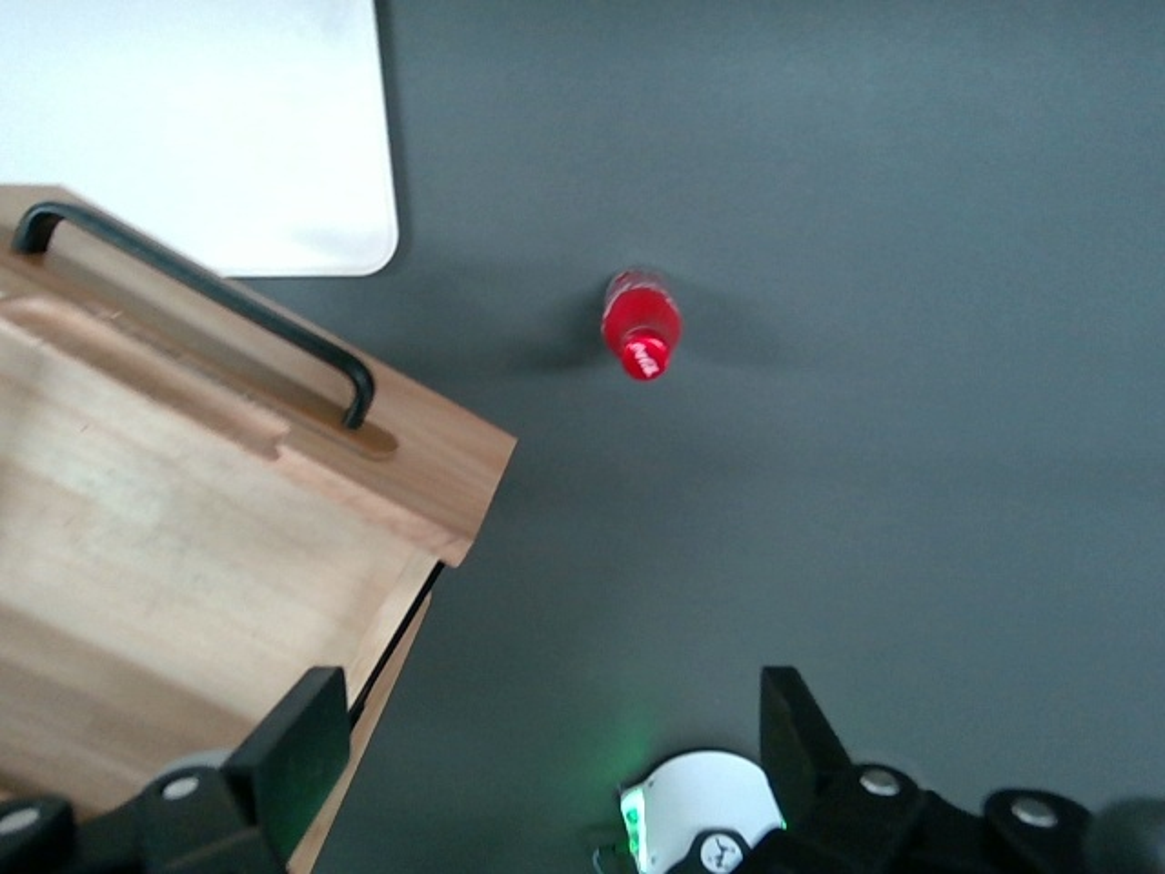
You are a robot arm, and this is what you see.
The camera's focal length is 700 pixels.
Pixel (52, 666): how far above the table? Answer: ~276 millimeters
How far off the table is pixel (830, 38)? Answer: ~0 millimeters
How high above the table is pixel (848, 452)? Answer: ~0 millimeters
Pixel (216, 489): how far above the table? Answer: ~269 millimeters
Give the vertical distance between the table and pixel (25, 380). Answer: ~273 millimeters
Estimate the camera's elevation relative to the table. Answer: ~583 millimeters
